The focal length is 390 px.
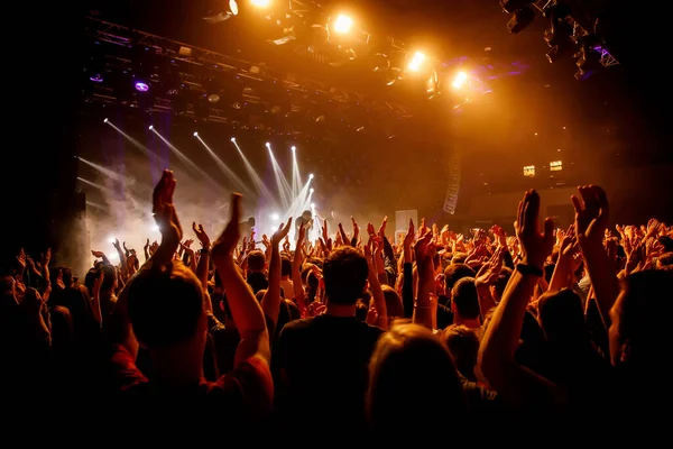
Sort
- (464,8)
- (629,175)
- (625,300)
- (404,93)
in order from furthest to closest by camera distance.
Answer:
1. (629,175)
2. (404,93)
3. (464,8)
4. (625,300)

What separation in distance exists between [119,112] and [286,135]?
692cm

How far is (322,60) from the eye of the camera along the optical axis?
10.4 metres

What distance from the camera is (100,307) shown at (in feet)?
12.5

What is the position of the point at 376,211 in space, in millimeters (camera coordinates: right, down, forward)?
(2145, -695, 21234)

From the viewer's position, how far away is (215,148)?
59.3ft

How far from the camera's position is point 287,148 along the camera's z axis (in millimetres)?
19844

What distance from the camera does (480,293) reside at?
2471 mm

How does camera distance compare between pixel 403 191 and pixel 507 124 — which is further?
pixel 403 191

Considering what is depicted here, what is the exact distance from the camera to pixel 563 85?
44.7ft

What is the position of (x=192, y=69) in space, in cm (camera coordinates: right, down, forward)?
(-401, -433, 1098)

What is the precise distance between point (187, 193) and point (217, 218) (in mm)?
1687

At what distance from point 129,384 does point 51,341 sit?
5.99 ft

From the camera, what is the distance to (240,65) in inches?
438

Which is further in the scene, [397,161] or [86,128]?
[397,161]

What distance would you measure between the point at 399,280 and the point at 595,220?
2.10 meters

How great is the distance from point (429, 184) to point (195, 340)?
2005 cm

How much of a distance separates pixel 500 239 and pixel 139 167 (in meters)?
15.7

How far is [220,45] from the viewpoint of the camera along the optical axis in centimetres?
907

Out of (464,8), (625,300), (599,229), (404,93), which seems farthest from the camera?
(404,93)

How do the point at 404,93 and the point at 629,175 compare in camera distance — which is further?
the point at 629,175

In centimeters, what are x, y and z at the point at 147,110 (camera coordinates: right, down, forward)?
(-607, -366, 1266)

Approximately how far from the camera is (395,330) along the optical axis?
45.9 inches
